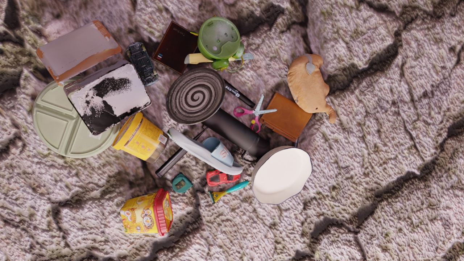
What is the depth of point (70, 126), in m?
0.896
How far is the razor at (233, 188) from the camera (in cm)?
102.7
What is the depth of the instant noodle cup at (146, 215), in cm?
95.6
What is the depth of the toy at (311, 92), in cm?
98.9
